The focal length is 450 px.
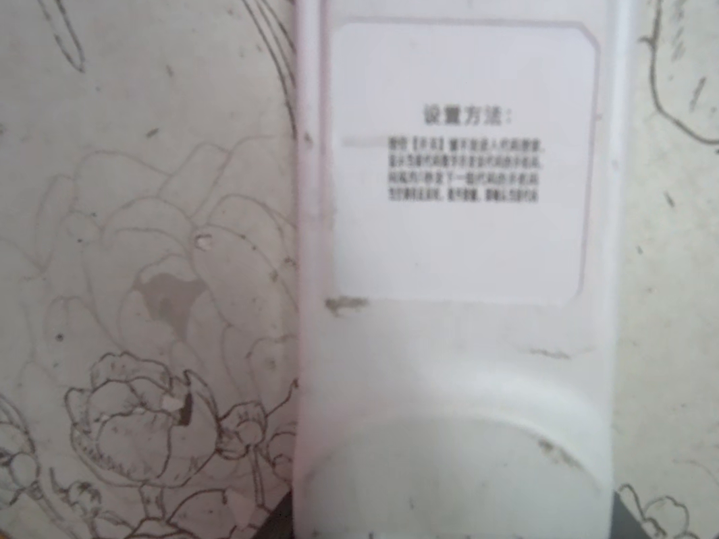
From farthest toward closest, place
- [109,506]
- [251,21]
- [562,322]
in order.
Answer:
[109,506] → [251,21] → [562,322]

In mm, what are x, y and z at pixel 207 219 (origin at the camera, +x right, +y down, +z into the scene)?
(-29, -9, 99)

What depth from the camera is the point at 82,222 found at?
0.343 feet

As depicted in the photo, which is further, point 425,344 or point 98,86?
point 98,86

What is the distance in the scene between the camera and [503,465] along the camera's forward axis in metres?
0.07

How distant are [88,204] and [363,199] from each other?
0.06m

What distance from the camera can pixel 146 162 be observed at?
10.0 cm

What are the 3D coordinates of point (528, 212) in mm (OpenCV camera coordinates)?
(27, -9, 68)

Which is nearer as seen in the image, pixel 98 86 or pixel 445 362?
pixel 445 362

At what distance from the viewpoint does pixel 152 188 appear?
0.10 metres

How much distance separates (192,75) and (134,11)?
0.01 meters

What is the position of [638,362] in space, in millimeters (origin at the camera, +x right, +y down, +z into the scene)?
(56, 18, 83)

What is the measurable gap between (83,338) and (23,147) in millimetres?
37

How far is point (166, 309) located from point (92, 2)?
0.06m

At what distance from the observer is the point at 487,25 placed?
0.07 m

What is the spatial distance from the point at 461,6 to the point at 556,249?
0.125 feet

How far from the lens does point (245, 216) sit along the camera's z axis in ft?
0.32

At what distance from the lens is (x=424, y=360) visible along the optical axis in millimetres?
74

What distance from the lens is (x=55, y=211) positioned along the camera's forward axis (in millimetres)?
105

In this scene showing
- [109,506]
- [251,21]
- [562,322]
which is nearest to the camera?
[562,322]

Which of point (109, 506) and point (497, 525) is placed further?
point (109, 506)

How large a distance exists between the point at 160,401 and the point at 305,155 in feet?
0.20

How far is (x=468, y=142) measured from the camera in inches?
2.72
